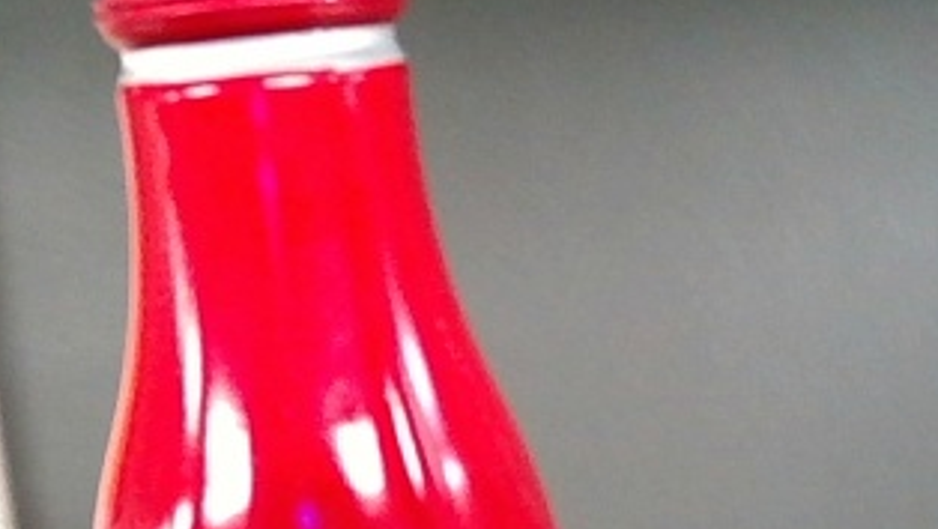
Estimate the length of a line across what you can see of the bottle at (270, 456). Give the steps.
Physical size ≈ 4.0 cm
Endpoints: (106, 466), (520, 441)
Apparent size = √((520 - 106)² + (466 - 441)²) = 415 px
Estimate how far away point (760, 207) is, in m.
0.392
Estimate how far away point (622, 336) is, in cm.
39.5
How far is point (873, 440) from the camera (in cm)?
39.5
